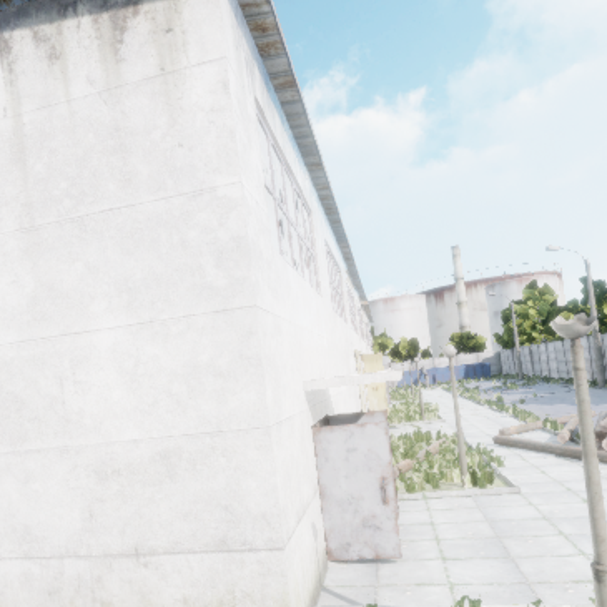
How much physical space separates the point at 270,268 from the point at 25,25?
415cm

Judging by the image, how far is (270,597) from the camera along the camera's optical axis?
213 inches

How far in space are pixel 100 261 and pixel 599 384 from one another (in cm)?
4004

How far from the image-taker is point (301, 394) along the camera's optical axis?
803 centimetres

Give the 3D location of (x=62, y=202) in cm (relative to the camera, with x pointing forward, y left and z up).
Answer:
(634, 291, 119)

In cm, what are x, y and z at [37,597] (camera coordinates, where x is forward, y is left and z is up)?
(580, 327, -360)

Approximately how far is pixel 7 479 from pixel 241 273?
389cm

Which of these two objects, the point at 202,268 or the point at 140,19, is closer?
the point at 202,268

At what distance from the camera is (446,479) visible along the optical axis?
1341 centimetres

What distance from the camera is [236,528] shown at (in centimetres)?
556

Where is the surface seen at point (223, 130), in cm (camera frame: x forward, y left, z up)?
(612, 92, 186)

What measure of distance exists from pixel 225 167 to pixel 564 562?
7201 millimetres

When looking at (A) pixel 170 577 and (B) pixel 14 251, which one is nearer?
(A) pixel 170 577

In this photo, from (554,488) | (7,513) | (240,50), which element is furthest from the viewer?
(554,488)

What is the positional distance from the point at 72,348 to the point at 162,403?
132 centimetres

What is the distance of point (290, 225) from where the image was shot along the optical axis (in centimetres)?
970

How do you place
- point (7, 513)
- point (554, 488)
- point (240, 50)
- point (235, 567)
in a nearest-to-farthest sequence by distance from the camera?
1. point (235, 567)
2. point (7, 513)
3. point (240, 50)
4. point (554, 488)

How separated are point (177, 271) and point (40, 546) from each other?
12.3 ft

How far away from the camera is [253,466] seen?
5613 mm

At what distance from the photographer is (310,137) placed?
37.7 feet

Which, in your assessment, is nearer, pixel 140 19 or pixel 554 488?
pixel 140 19

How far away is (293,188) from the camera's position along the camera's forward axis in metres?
10.8

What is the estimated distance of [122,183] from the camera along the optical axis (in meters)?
6.25
